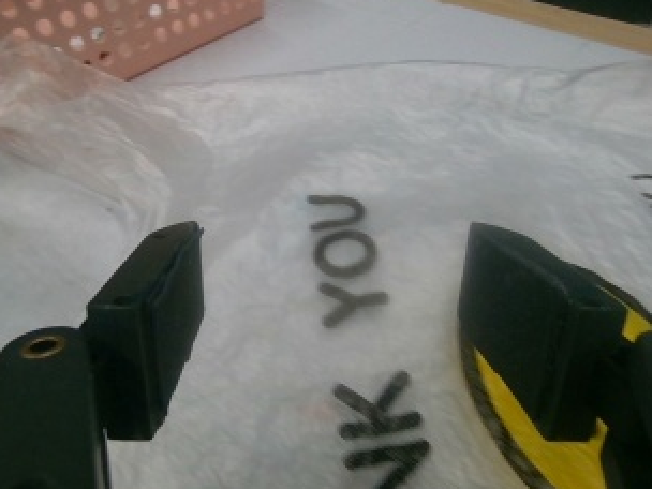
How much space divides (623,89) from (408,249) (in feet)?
0.62

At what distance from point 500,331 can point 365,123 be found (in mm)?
206

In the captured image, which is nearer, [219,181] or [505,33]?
[219,181]

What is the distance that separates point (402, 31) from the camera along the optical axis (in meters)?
0.36

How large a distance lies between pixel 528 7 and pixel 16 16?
41.4cm

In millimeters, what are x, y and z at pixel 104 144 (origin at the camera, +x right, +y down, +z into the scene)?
(-133, -60, 270)

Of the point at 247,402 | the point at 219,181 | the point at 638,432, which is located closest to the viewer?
the point at 638,432

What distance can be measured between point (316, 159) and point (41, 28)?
0.18m

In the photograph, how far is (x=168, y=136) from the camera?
0.27 m

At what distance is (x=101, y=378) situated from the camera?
7.0 cm

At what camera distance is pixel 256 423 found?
0.521 ft

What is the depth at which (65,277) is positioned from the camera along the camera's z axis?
0.666ft

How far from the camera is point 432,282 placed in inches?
7.79

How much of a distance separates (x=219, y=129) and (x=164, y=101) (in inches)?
2.12

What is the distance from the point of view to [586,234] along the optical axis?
217mm

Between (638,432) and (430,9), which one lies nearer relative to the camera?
(638,432)

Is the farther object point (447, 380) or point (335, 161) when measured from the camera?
point (335, 161)

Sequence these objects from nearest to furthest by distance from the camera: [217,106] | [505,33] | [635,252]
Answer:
[635,252] < [217,106] < [505,33]

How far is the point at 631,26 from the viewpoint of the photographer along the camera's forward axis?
0.40 m

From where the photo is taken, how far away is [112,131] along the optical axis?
279 mm

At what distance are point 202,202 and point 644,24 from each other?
5.414 ft

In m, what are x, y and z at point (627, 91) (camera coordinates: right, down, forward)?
(0.179, -0.092, 0.289)

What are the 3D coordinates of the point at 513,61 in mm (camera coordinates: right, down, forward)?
(127, -125, 324)
